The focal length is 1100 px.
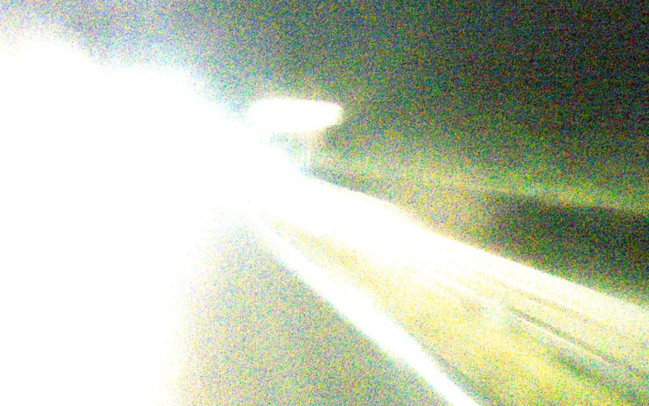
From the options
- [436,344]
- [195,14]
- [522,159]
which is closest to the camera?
[436,344]

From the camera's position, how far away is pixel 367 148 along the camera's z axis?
98.5 ft

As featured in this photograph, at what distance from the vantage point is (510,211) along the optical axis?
51.2ft

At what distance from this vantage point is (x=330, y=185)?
28.2 m

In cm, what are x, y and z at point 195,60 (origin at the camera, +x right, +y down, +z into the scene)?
(-391, -410, 3309)

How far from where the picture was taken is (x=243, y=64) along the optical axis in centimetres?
3326

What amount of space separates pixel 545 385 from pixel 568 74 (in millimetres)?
12530

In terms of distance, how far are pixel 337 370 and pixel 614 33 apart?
386 inches

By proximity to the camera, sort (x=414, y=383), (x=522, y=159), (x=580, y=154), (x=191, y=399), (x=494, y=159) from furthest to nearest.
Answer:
(x=494, y=159), (x=522, y=159), (x=580, y=154), (x=414, y=383), (x=191, y=399)

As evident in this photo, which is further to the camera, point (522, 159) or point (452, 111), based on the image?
point (452, 111)

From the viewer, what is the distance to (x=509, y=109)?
71.6 ft

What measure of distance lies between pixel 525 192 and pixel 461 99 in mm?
8281

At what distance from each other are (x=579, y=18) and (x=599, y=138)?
4370mm

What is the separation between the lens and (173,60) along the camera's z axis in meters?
33.1

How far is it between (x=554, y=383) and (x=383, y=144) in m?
22.2

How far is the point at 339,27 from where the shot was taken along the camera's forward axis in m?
33.2

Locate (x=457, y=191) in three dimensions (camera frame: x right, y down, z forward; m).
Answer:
(2.20, -0.19, 18.79)

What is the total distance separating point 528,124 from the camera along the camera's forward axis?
1980 cm

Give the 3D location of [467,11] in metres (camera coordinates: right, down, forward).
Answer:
(3.64, -4.65, 28.55)

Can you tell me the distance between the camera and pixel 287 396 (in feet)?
22.4

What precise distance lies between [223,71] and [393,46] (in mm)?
5154

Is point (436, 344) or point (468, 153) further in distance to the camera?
point (468, 153)

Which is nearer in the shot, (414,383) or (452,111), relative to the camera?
(414,383)
